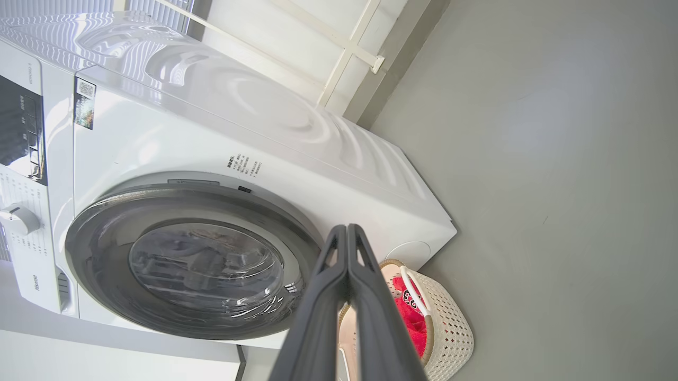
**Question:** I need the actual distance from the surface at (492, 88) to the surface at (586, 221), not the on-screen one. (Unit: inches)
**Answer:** About 14.3 inches.

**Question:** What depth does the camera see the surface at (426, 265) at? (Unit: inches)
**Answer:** About 23.1 inches.

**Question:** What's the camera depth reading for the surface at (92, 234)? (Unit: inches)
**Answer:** About 15.0 inches.

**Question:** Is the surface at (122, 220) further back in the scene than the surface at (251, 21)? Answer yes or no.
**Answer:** No.

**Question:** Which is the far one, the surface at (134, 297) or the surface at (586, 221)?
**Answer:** The surface at (134, 297).

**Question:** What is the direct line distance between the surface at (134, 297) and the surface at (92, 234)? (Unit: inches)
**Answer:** About 7.1 inches.

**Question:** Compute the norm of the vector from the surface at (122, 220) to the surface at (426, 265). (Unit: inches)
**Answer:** About 22.7 inches.

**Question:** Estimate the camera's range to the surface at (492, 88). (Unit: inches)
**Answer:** About 22.8 inches.

